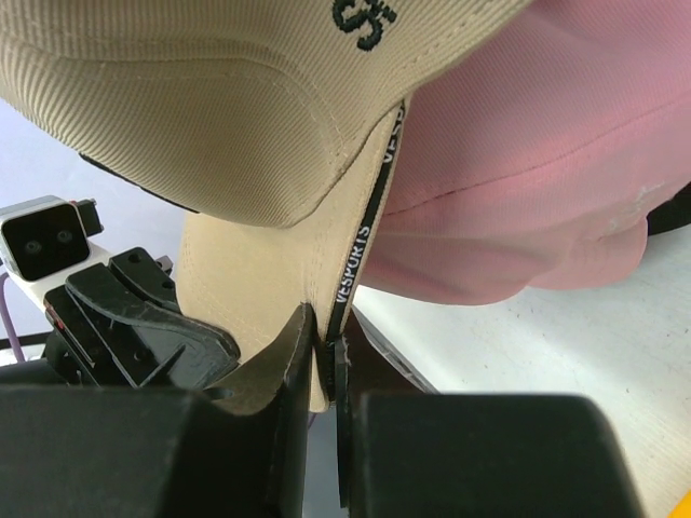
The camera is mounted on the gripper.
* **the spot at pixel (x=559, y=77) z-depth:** 12.0 cm.
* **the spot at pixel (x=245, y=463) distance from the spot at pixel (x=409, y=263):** 11.7 cm.
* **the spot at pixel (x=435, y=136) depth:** 12.7 cm.
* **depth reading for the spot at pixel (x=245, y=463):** 5.6 cm.
